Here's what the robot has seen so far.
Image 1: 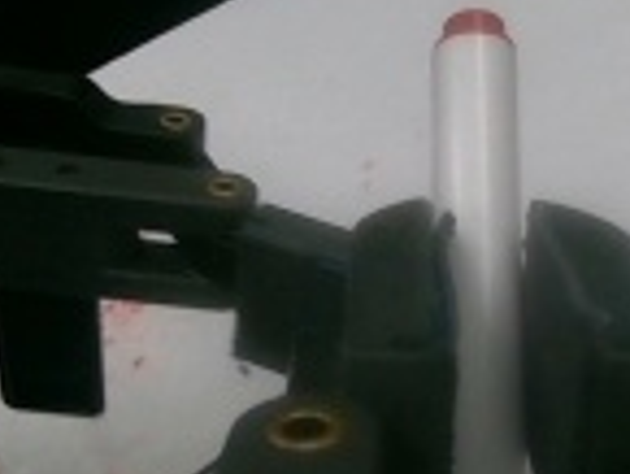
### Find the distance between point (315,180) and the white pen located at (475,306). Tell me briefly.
Estimated: 25.6cm.

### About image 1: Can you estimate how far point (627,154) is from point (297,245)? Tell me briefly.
Around 22.1cm.

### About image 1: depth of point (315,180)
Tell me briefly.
Approximately 35.1cm.

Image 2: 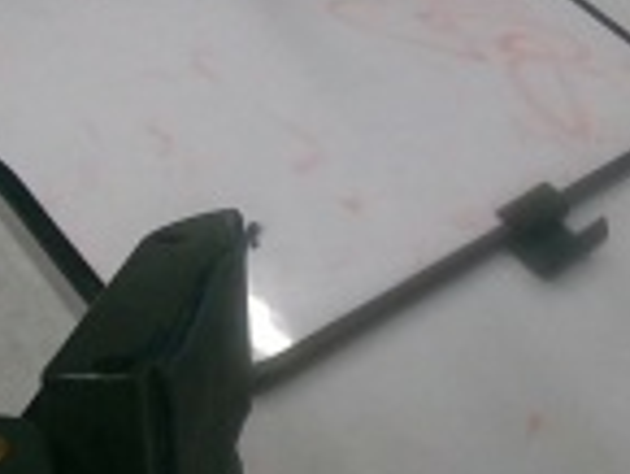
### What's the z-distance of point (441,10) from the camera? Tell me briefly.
Point (441,10) sits about 24.4cm away.

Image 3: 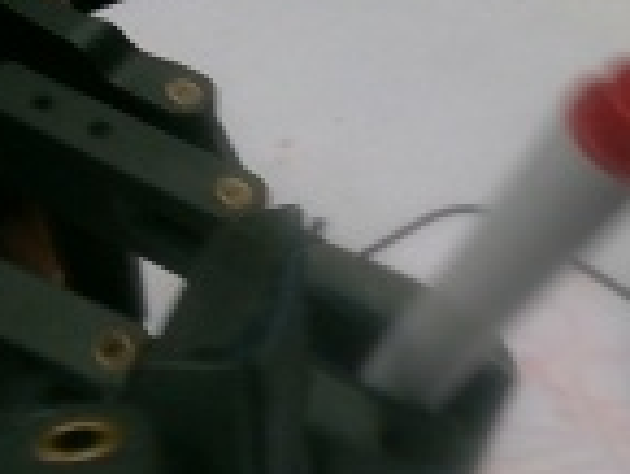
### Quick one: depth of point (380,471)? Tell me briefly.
About 12.1cm.

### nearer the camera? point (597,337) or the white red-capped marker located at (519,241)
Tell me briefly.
It looks like the white red-capped marker located at (519,241) is nearer.

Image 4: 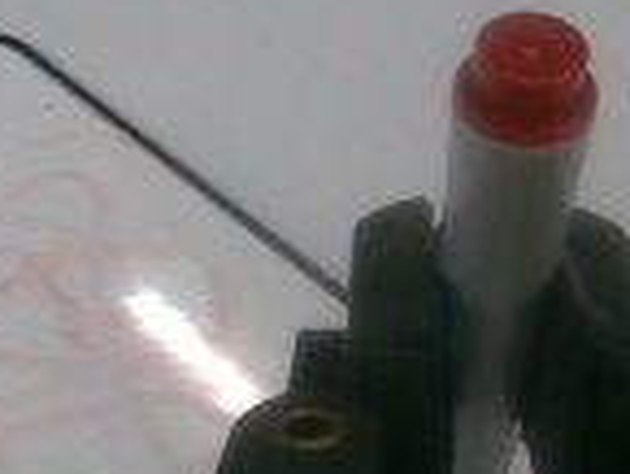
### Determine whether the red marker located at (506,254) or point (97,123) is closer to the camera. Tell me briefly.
The red marker located at (506,254) is the nearer one.

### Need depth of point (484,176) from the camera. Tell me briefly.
Somewhere near 8.0cm.

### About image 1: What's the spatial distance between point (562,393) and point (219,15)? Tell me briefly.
Estimated: 43.4cm.

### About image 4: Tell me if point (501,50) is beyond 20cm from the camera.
No.

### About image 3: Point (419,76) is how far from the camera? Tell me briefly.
The depth is 39.5cm.

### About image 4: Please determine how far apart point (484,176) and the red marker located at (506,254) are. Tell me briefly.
About 0.8cm.

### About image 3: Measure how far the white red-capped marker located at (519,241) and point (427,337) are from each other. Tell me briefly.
The distance is about 3.1cm.

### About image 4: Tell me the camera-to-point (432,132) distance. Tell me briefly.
Around 23.7cm.

